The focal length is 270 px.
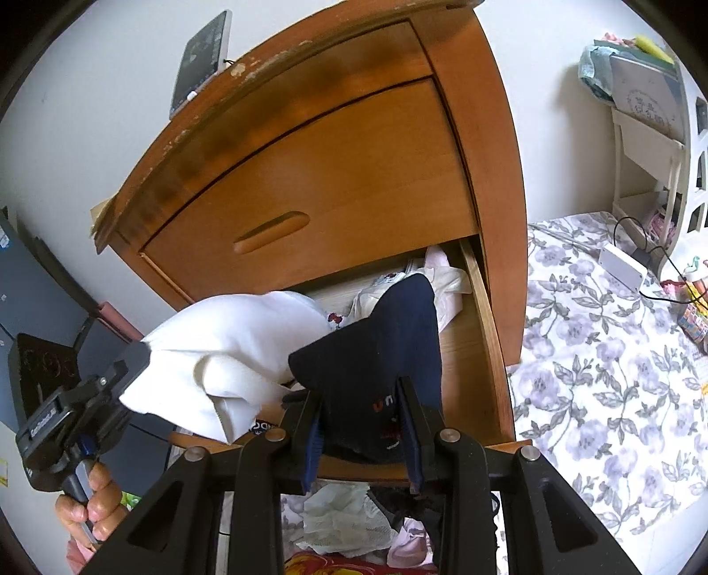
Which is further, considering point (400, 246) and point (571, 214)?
point (571, 214)

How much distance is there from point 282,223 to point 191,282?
17.6cm

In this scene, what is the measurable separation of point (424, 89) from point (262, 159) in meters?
0.136

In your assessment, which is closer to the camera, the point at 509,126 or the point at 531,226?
the point at 509,126

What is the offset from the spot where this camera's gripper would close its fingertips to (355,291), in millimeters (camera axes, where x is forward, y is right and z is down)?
(270, -7, -64)

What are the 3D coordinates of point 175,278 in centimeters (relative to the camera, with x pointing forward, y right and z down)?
(31.0, -25.2, -4.3)

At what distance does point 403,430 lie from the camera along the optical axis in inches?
3.52

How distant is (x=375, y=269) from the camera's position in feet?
1.328

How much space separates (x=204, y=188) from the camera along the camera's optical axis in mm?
206

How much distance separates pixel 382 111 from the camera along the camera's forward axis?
0.501ft

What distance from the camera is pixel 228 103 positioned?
0.133 m

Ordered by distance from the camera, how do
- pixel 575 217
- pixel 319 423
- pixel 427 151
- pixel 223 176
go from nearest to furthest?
pixel 319 423 → pixel 427 151 → pixel 223 176 → pixel 575 217

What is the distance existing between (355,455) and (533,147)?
25.18 inches

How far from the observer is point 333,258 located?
270 mm

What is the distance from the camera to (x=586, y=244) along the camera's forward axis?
0.434m

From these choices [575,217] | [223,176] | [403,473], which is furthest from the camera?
[575,217]

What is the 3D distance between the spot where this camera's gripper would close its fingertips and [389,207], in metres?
0.154

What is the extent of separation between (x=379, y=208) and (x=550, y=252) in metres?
0.473

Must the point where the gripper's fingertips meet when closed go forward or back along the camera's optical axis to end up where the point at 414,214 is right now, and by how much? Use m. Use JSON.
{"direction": "forward", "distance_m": 0.092}

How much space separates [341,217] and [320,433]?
0.623ft

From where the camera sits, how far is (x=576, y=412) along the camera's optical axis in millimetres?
290

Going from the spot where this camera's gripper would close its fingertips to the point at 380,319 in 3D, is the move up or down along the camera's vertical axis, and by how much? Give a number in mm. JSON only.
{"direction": "up", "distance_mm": 33}

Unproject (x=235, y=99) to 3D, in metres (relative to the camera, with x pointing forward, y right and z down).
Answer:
(0.135, -0.088, -0.150)

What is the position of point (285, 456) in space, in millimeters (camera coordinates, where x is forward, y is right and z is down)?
(70, -22, 44)

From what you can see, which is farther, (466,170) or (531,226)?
(531,226)

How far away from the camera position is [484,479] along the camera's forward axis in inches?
2.15

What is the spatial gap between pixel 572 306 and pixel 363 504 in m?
0.476
